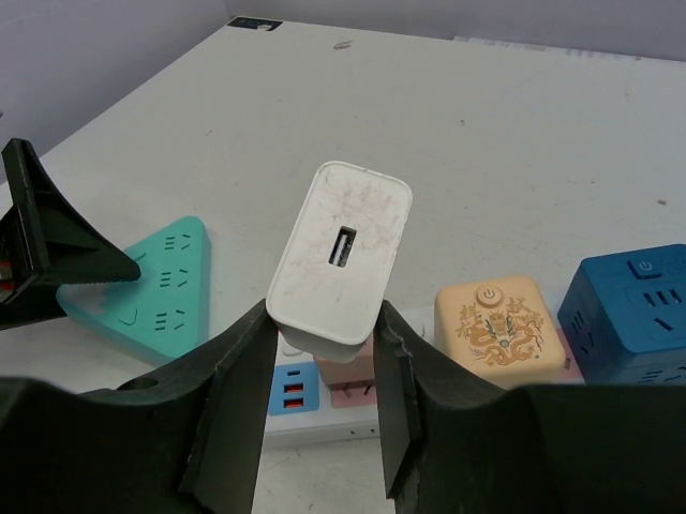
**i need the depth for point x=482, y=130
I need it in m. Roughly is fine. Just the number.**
0.45

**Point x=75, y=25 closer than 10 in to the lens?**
no

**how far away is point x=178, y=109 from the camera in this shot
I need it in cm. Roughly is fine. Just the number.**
59

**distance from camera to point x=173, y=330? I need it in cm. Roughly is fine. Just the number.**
32

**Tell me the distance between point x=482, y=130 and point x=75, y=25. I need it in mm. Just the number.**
592

